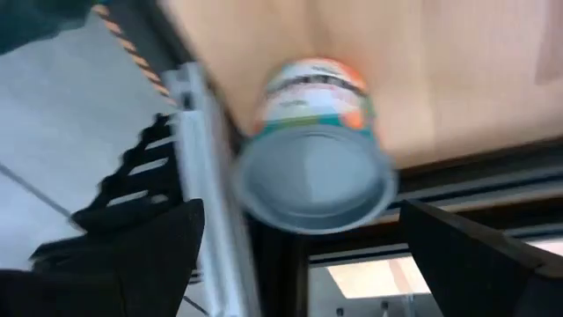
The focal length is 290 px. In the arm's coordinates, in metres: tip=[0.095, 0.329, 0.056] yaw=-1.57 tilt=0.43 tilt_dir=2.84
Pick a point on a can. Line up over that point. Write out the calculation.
Can: pixel (315, 177)
Going straight down, the gripper lands at: (309, 172)
Error right in the image ≈ 0.002 m
Error up in the image ≈ -0.003 m
Image right, in the arm's axes = (cos(yaw), sin(yaw)) = (cos(-1.57), sin(-1.57)) = (0.001, -1.000)
Image up, in the arm's axes = (-sin(yaw), cos(yaw)) = (1.000, 0.001)
Move = error right · image right + error up · image up = 0.002 · (0.001, -1.000) + (-0.003) · (1.000, 0.001) = (-0.003, -0.002) m
New position = tip + move = (0.095, 0.329) + (-0.003, -0.002) = (0.092, 0.327) m
Distance to move = √((-0.003)² + (-0.002)²) = 0.004 m
Lined up before the move (within 0.02 m)? 0.004 < 0.02, so yes
